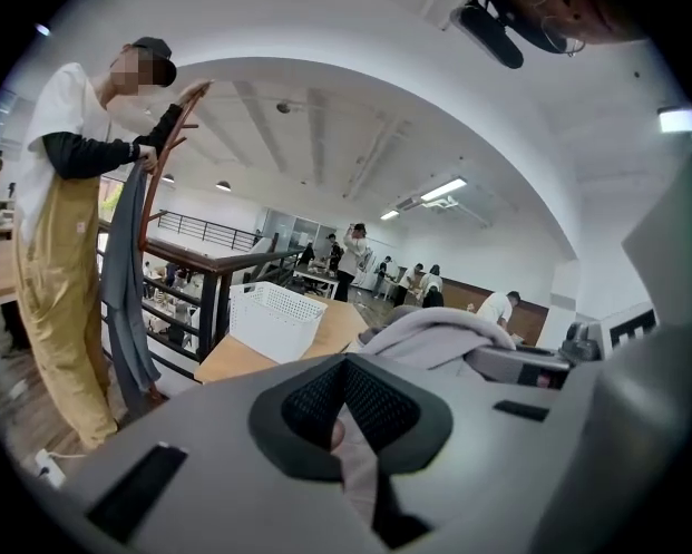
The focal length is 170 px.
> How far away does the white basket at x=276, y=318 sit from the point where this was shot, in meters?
0.552 m from the camera.
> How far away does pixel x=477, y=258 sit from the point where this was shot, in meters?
3.218 m from the camera.
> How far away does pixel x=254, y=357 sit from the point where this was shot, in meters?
0.563 m from the camera.
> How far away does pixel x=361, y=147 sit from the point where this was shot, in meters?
3.096 m from the camera.
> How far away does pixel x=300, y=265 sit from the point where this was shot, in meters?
3.150 m from the camera.
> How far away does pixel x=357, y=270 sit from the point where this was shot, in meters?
2.821 m from the camera.
